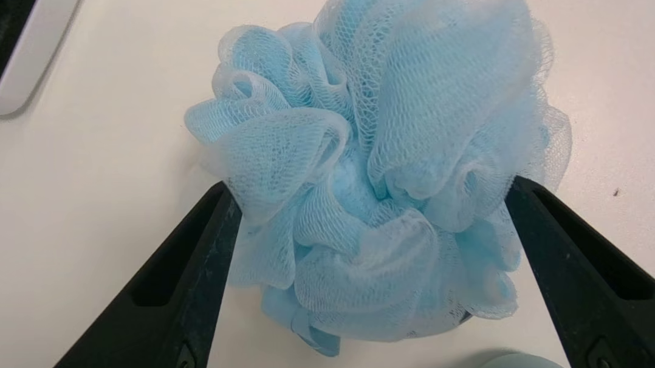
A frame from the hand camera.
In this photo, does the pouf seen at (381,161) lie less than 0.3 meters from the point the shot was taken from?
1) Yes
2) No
1)
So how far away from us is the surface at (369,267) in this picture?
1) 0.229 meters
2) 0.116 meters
2)
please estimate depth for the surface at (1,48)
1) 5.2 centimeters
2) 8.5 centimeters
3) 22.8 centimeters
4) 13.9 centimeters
3)
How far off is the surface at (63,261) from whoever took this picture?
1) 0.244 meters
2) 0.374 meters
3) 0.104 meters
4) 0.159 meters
1)
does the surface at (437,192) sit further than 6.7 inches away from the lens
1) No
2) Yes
1)
